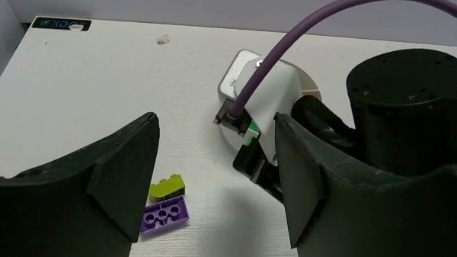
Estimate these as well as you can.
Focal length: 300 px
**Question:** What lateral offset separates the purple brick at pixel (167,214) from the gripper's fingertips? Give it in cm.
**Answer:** left by 7.1 cm

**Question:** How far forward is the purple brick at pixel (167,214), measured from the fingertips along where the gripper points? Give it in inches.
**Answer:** 1.2 in

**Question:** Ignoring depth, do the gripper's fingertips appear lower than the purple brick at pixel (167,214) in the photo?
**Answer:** no

